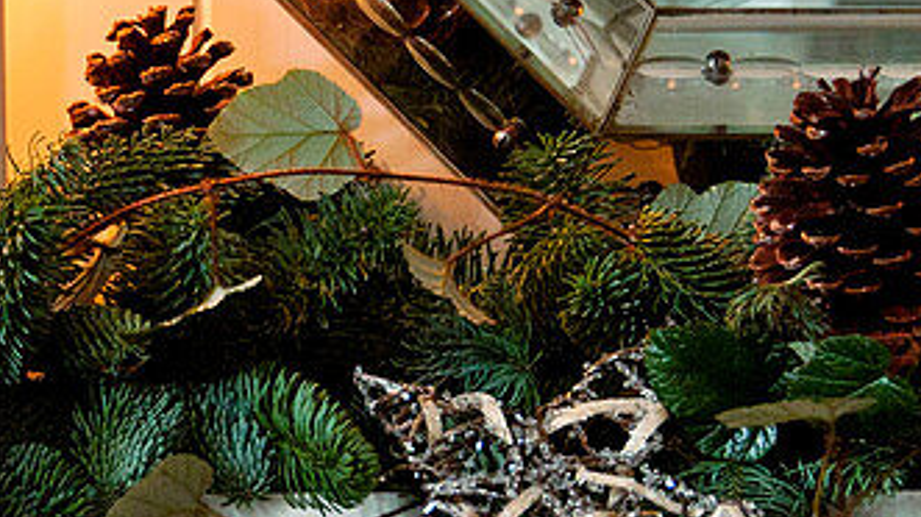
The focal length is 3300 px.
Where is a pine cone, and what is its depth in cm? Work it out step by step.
Pixel: (869, 201)
Edges: (850, 76), (883, 332)
Span in pixels = √((883 - 850)² + (332 - 76)²) = 258 px
True span ≈ 8.3 cm
Depth = focal length · true span / span in pixels = 3300 · 8.3 / 258 = 106.2 cm
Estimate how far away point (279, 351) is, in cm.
111.2
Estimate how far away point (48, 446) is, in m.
1.084
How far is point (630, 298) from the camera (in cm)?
109.2
